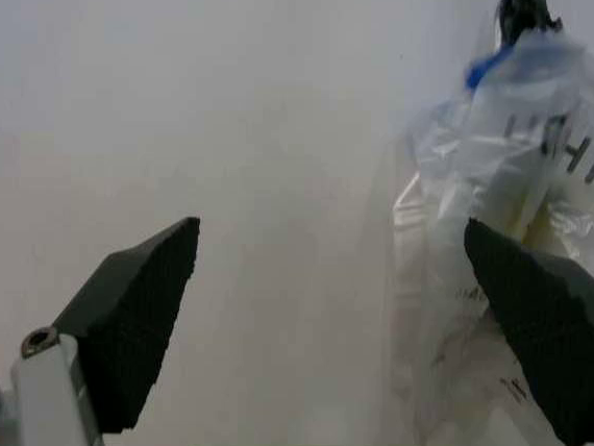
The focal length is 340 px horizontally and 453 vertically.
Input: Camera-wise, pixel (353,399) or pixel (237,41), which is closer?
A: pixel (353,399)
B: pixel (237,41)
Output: B
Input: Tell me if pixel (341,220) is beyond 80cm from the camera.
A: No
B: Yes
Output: A
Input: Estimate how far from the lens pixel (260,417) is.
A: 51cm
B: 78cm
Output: A
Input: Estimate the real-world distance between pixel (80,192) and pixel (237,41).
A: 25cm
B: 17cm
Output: A
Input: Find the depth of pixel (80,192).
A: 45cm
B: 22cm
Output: A
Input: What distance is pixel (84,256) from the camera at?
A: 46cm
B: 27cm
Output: A
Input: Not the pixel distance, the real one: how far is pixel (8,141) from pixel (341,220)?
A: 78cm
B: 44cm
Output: B
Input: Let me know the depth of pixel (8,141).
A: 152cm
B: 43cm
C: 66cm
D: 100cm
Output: B
